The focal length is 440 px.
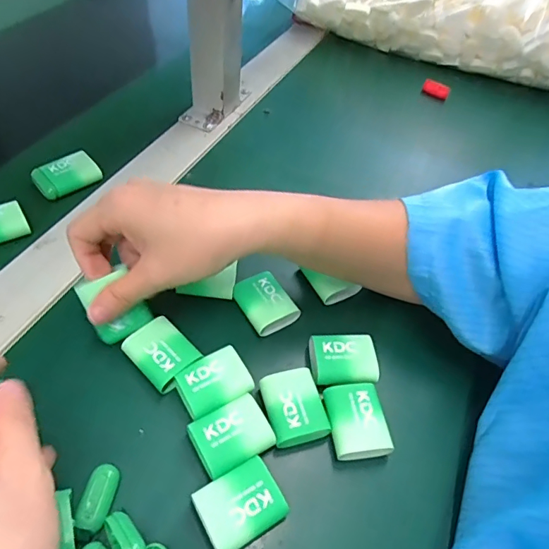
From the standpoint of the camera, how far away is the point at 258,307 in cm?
31.1

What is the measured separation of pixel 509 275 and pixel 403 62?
46.8cm

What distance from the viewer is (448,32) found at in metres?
0.578

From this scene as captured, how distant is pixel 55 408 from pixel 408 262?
0.771ft

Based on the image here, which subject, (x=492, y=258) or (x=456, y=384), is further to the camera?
(x=456, y=384)

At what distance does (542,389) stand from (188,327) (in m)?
0.210

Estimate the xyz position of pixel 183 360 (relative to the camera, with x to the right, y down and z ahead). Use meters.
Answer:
(-0.057, 0.054, 0.279)

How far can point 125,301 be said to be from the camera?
0.876 ft

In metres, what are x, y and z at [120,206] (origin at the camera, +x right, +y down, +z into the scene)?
(-0.089, -0.039, 0.255)

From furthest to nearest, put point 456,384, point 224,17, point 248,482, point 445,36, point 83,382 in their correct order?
point 445,36 > point 224,17 > point 456,384 > point 83,382 > point 248,482

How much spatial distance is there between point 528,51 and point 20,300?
640 millimetres

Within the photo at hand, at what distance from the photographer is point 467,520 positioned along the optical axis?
0.239 meters

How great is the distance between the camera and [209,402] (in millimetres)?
264

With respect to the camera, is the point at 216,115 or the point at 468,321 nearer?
the point at 468,321

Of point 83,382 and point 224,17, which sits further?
point 224,17

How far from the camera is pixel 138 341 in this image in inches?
11.16

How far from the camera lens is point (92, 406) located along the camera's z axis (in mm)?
267

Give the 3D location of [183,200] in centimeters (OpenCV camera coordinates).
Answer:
(-5.2, -4.2, 25.2)

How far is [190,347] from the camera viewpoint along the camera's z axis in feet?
0.949

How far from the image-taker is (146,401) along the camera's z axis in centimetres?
27.5

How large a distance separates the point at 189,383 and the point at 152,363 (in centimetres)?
2.7

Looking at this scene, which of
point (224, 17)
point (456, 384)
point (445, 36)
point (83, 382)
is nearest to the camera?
point (83, 382)

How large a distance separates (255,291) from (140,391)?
0.337ft
